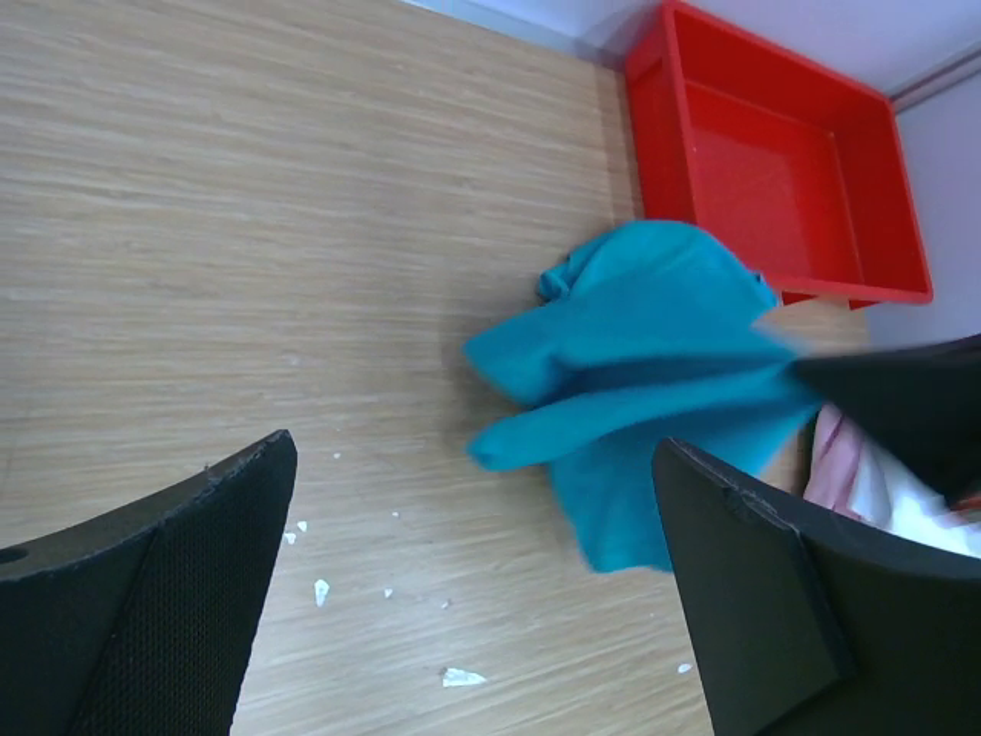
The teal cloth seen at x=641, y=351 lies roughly 22.9 cm from the fingertips.
